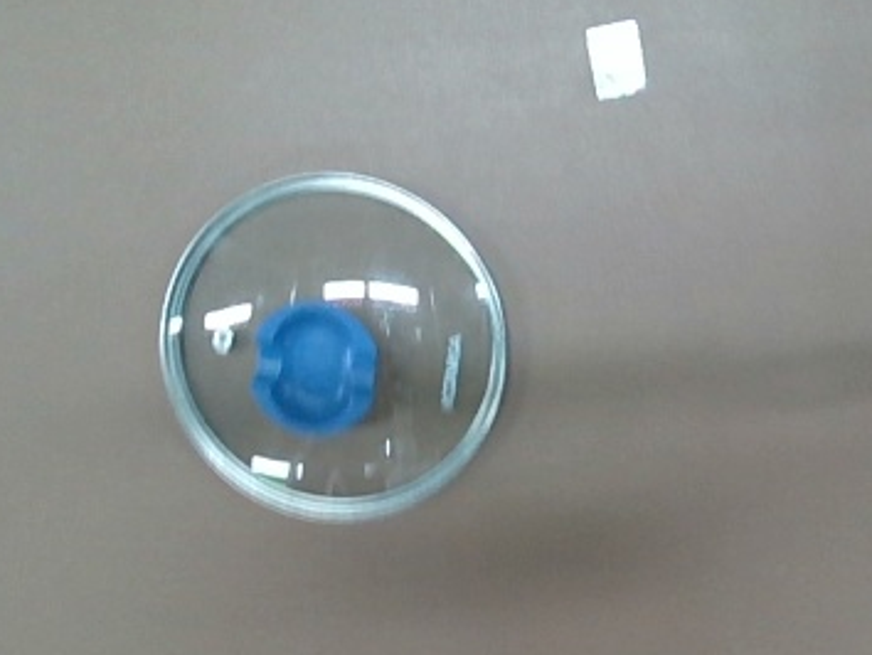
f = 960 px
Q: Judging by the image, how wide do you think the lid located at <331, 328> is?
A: Edge to edge, the lid located at <331, 328> spans 17.2 cm.
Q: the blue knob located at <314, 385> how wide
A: The breadth of the blue knob located at <314, 385> is about 5.2 cm.
